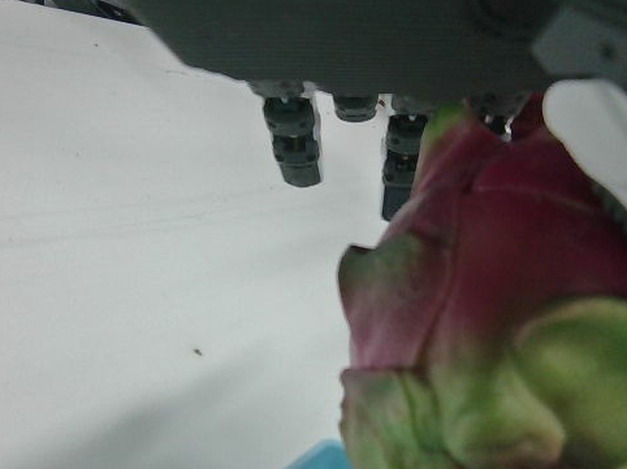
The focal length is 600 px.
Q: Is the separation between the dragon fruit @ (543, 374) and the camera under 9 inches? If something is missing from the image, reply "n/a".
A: Yes
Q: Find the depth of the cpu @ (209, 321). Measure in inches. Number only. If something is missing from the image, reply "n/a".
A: n/a
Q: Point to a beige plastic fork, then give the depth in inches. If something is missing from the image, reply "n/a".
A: n/a
